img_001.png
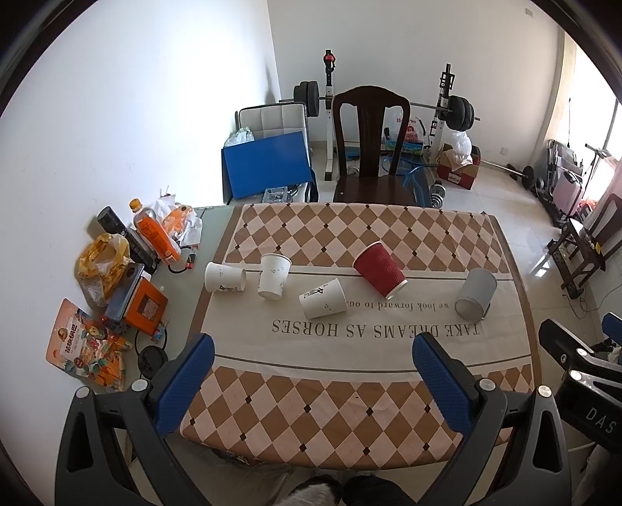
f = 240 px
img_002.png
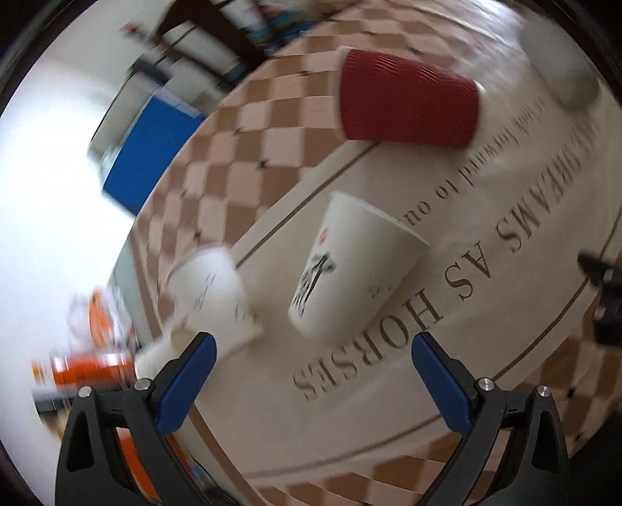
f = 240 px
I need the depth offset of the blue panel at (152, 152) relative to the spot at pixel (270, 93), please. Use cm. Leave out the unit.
44.4
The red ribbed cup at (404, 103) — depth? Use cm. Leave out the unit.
13.3
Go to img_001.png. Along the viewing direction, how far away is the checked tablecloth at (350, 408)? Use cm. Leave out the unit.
40.1
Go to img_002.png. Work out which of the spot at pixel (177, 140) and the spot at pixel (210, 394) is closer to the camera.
spot at pixel (210, 394)
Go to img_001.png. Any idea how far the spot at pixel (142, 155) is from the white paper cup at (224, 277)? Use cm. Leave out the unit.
50.9
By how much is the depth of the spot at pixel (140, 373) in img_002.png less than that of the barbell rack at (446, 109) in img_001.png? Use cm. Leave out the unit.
124.3
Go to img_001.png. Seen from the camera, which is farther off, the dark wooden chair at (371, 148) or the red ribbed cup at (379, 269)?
dark wooden chair
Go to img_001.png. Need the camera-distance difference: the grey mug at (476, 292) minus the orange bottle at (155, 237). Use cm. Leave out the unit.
-10.7
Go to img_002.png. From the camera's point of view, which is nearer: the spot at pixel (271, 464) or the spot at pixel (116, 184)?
spot at pixel (271, 464)
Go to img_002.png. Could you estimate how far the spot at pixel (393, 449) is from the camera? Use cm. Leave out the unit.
16.5
